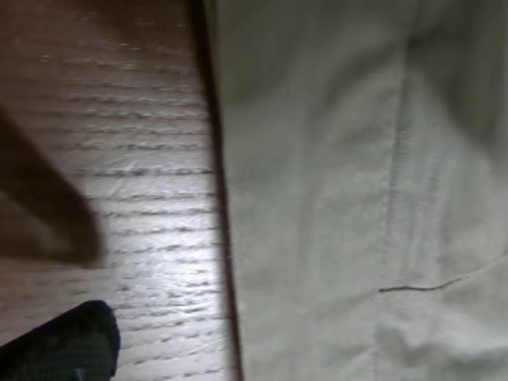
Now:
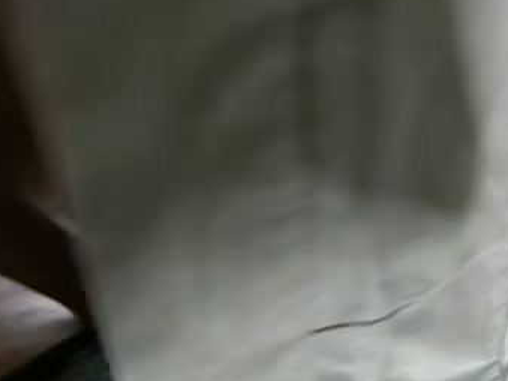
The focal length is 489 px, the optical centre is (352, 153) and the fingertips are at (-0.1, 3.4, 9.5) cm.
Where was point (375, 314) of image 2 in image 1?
[431, 283]
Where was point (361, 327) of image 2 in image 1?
[419, 292]
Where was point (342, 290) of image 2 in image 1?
[408, 259]
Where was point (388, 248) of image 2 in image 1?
[450, 231]
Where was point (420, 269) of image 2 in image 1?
[473, 251]
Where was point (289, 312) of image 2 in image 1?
[365, 272]
